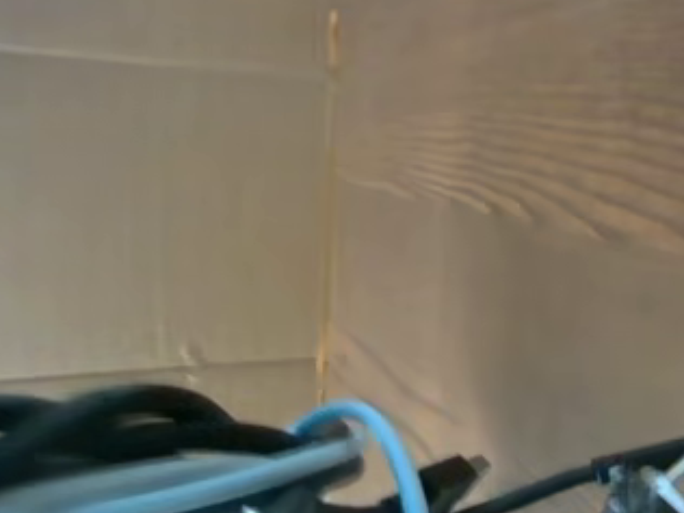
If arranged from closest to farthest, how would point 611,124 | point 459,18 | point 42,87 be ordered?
point 611,124 → point 459,18 → point 42,87

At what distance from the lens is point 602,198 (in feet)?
1.319

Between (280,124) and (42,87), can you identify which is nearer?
(42,87)

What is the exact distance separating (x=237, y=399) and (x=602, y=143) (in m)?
0.705

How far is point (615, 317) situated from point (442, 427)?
270 millimetres

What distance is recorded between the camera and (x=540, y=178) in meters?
0.468

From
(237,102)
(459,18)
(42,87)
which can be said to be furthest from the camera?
(237,102)

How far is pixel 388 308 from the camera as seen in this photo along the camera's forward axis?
750 mm

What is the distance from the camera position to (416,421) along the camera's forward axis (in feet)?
2.229

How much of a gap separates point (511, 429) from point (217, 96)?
23.09 inches

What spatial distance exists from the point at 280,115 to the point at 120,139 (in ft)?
0.635

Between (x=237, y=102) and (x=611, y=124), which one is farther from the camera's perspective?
(x=237, y=102)

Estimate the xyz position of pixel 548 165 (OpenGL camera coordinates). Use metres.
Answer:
(0.139, 0.061, -0.459)

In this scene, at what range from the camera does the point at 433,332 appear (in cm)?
63.8

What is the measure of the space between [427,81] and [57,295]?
1.733ft

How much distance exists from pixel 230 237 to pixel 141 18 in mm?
276

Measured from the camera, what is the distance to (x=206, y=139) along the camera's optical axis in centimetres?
91.2

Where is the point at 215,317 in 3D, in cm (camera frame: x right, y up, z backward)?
(-16.2, -8.1, -95.5)

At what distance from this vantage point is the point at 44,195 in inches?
34.44

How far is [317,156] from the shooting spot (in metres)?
0.953

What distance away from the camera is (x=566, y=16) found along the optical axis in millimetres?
440

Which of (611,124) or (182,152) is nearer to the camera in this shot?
(611,124)

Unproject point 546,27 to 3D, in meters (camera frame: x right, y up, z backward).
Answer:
(0.137, 0.154, -0.462)
